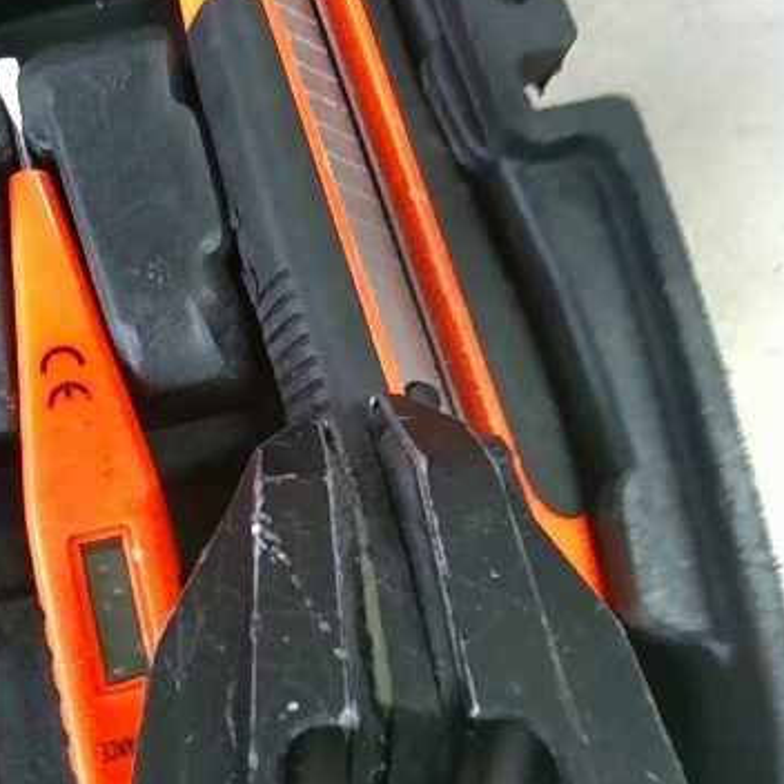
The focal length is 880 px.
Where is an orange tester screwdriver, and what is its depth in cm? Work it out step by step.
Pixel: (85, 508)
Edge pixels: (25, 498), (156, 473)
Apparent span = √((156 − 25)² + (498 − 473)²) = 133 px
Physical span ≈ 1.6 cm
Depth = focal length × physical span ÷ apparent span = 880 × 1.6 ÷ 133 = 10.6 cm
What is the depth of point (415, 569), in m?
0.07
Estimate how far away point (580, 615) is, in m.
0.06
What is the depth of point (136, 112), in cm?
11.3
